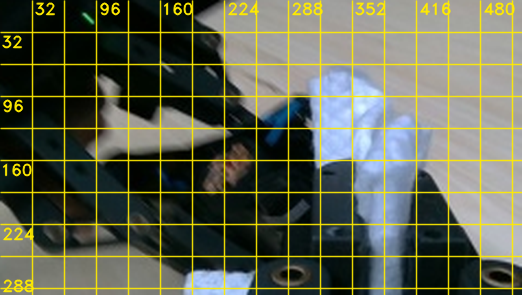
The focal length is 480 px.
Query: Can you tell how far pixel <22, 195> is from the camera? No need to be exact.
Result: roughly 14 cm
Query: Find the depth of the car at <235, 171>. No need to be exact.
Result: roughly 15 cm
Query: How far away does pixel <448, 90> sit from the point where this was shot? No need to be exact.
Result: roughly 27 cm
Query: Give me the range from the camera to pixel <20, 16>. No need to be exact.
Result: roughly 14 cm
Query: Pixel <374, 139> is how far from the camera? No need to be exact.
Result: roughly 10 cm
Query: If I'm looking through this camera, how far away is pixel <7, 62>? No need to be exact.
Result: roughly 15 cm
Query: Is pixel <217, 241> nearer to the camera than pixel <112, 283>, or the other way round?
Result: pixel <217, 241>
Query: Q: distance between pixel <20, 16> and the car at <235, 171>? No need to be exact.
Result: roughly 7 cm
